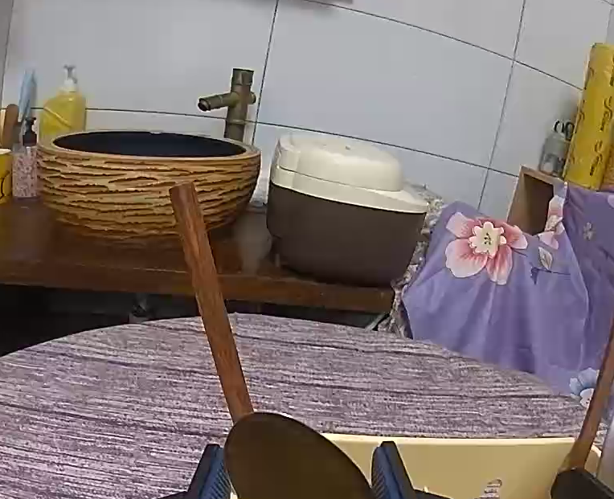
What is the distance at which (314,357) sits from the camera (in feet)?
1.62

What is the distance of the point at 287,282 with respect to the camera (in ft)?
2.27

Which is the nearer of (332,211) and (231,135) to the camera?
(332,211)

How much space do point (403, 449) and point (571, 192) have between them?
3.480ft

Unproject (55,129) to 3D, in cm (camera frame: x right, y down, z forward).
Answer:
(-51.8, -26.9, 92.0)

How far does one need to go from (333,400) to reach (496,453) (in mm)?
277

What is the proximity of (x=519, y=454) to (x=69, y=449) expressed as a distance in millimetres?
299

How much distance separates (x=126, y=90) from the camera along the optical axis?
1.00m

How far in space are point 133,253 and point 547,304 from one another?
0.67 m

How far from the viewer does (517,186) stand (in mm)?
1247

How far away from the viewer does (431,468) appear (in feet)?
0.52

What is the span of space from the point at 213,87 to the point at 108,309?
530 millimetres

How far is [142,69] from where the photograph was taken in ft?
3.26

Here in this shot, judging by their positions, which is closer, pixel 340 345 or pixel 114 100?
pixel 340 345

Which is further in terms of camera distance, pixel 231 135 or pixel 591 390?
pixel 231 135

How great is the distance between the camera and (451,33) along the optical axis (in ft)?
3.55

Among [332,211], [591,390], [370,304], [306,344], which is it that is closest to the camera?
[306,344]

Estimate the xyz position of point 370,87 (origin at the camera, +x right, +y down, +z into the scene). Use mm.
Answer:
(146, -379, 1099)

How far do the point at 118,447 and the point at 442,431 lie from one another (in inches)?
10.78

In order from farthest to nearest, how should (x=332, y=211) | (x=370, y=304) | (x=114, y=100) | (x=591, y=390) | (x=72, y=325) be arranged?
(x=114, y=100)
(x=72, y=325)
(x=591, y=390)
(x=370, y=304)
(x=332, y=211)

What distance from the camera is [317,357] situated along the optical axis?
49.4cm

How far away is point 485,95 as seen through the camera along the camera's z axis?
1.15m

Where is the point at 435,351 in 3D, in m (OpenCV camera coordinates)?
(0.147, 0.114, 0.542)
